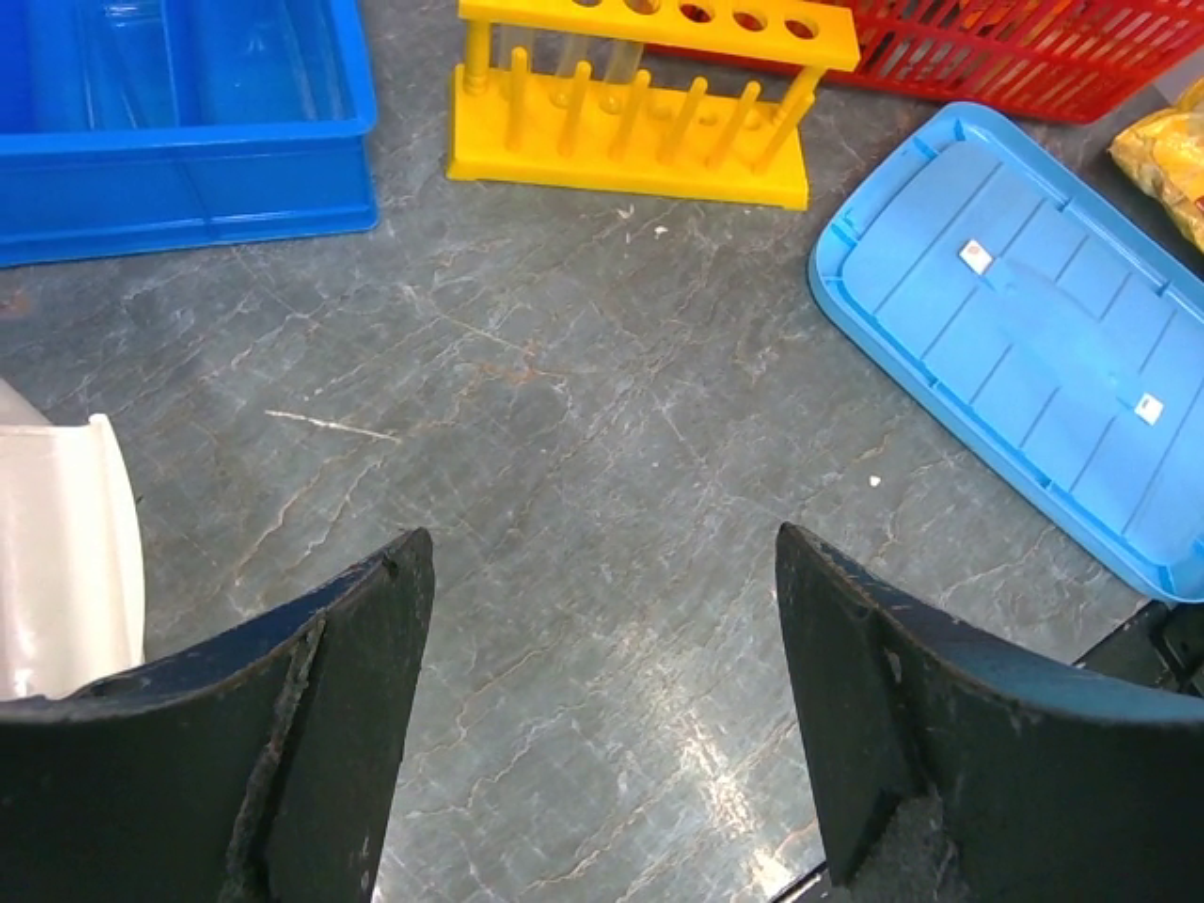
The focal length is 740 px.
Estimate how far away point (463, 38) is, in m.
0.480
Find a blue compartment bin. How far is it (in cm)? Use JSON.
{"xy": [136, 174], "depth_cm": 33.4}
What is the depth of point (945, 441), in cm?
46.2
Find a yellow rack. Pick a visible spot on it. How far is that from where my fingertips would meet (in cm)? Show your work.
Where the fingertips would meet: at (603, 551), depth ≈ 14.9 cm
Yellow rack: at (574, 130), depth ≈ 43.3 cm
Forward = object depth − fingertip depth = 43.3 − 14.9 = 28.4 cm
Right of the fingertips ≈ -2.1 cm
Down from the fingertips ≈ -21.0 cm
Straight-line distance = √(forward² + right² + down²) = √(28.4² + (-2.1)² + (-21.0)²) = 35.4 cm
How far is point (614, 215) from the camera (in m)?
0.461
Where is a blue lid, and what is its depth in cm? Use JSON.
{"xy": [988, 281], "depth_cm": 49.9}
